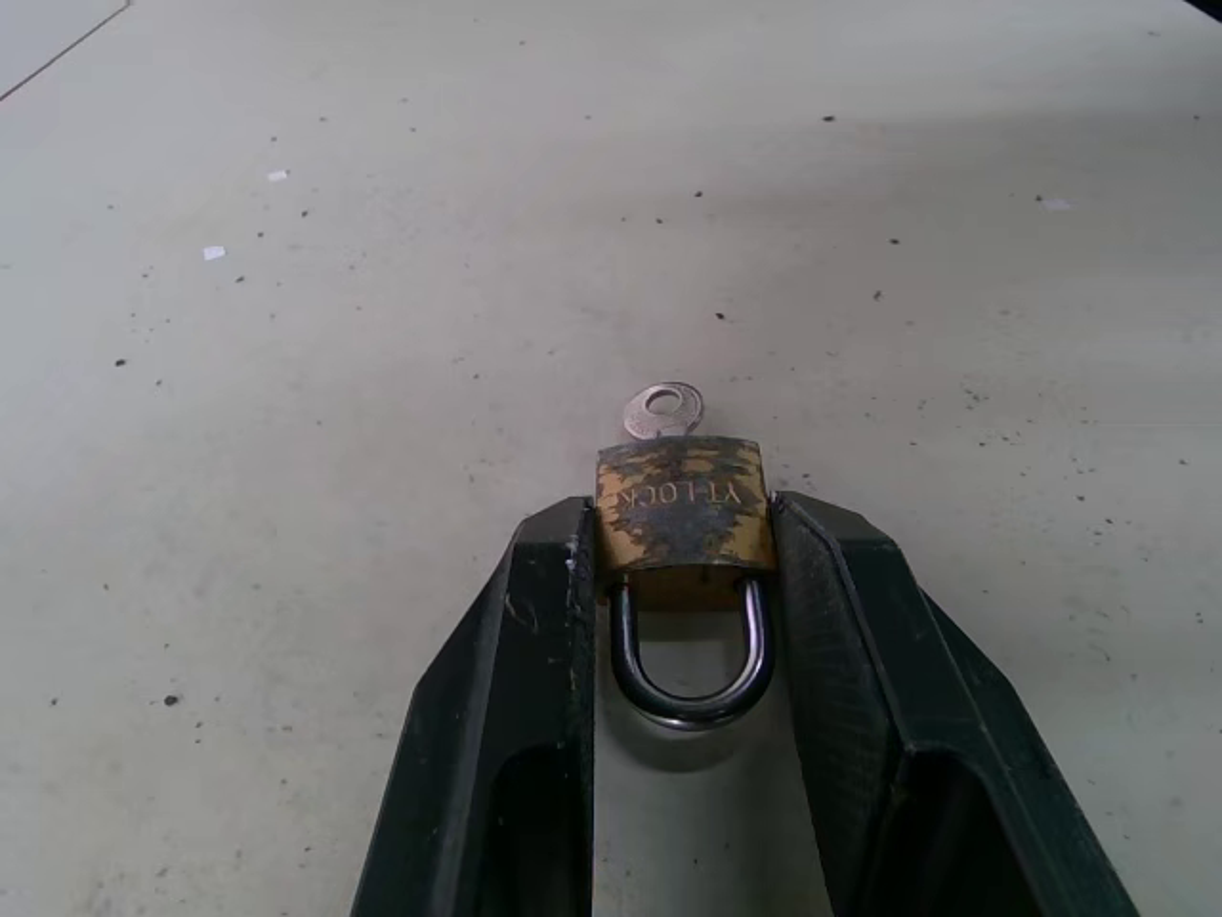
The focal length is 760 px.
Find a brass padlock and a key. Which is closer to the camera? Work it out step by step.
Brass padlock: pixel (686, 511), depth ≈ 9.3 cm
Key: pixel (661, 413), depth ≈ 11.9 cm
Compare the depths: 9.3 < 11.9
Closer: brass padlock
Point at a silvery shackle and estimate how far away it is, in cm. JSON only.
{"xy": [694, 658], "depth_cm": 9.2}
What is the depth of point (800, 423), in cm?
12.0
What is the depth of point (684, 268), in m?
0.15
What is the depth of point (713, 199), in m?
0.17
